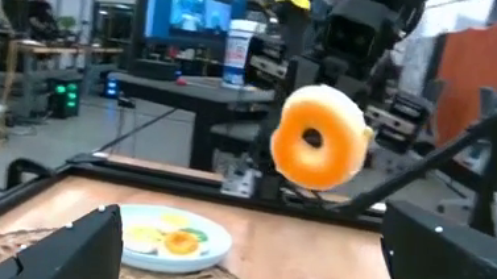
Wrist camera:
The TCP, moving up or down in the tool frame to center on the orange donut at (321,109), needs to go 3.3 cm down.
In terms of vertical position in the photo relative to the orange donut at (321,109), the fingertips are further down.
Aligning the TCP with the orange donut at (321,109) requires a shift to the right.
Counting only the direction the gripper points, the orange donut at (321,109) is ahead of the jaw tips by 21.0 cm.
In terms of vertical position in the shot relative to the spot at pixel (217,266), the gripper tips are further up.
